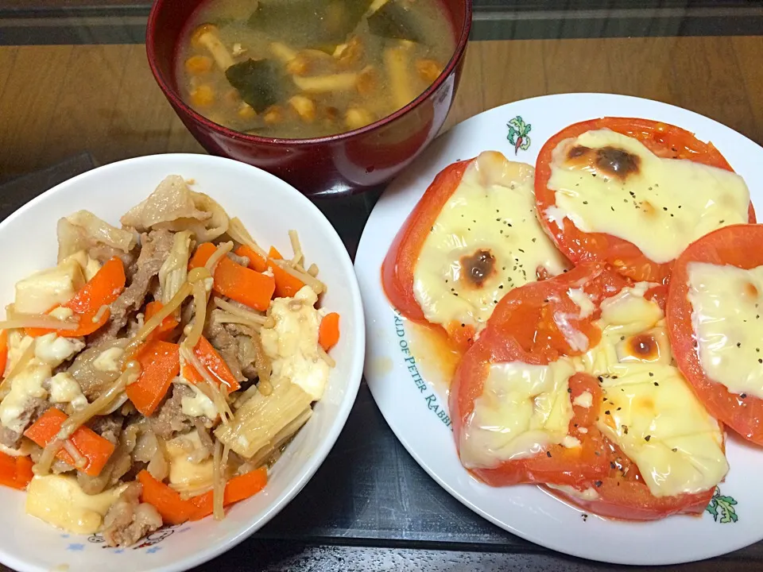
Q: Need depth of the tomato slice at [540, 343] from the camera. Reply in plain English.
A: Around 40.4 cm.
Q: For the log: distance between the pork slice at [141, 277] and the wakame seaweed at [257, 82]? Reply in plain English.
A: Close to 10.3 cm.
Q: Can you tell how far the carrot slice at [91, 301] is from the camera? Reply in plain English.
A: I'd say 35.6 cm.
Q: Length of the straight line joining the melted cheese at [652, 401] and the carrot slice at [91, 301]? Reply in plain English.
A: I get 22.1 cm.
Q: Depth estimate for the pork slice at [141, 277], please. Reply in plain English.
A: Looks like 36.3 cm.
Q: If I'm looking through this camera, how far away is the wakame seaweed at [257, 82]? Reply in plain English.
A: 41.0 cm.
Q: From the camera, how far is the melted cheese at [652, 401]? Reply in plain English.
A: Estimated at 38.3 cm.
